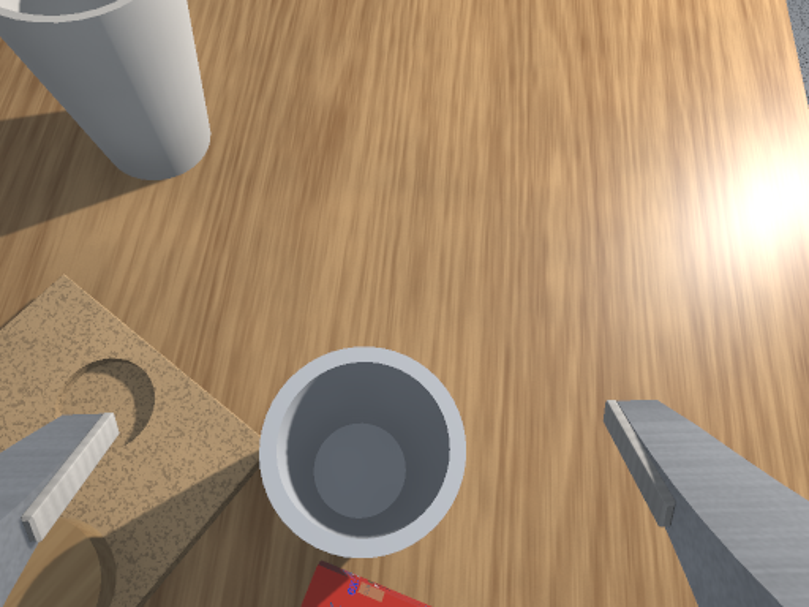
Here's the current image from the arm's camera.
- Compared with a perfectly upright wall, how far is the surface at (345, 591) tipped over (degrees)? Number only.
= 90
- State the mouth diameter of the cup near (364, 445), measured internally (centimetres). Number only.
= 5.2
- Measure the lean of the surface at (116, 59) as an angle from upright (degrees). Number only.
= 6
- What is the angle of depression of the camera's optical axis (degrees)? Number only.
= 68
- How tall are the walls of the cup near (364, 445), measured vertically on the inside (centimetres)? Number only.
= 7.6
